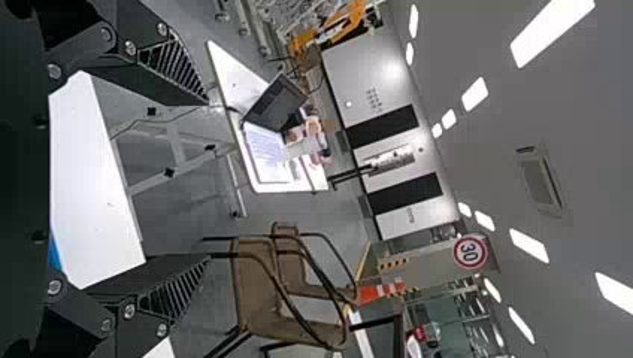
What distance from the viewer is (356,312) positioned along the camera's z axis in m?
4.59

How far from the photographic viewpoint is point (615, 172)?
2510 mm

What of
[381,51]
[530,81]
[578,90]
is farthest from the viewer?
[381,51]

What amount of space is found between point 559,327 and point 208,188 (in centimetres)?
543.9

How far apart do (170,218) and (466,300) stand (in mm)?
9883

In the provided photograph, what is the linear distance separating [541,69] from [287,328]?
3.27 metres

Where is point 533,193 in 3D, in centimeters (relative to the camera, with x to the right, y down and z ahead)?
(260.4, 19.3, 395.1)

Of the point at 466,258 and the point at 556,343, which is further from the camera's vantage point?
the point at 556,343

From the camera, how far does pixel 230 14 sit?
370.6 cm

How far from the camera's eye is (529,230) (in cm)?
469.4

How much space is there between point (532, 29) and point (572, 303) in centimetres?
344.2

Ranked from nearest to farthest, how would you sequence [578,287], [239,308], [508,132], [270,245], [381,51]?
1. [239,308]
2. [270,245]
3. [578,287]
4. [508,132]
5. [381,51]

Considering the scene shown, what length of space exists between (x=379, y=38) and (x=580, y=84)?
6480 millimetres

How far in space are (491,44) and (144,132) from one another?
395.2 cm

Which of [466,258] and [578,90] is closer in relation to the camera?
[578,90]

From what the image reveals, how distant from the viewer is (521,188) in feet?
14.67

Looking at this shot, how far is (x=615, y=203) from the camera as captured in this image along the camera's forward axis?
2629 mm

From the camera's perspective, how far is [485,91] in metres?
4.50

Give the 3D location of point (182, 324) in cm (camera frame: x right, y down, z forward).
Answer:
(-66.5, 70.6, 154.4)

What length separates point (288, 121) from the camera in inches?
60.70

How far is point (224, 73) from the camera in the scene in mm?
1220

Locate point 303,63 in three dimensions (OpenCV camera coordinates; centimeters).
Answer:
(-24.9, -160.3, 453.8)

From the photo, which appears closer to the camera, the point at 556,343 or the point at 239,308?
the point at 239,308
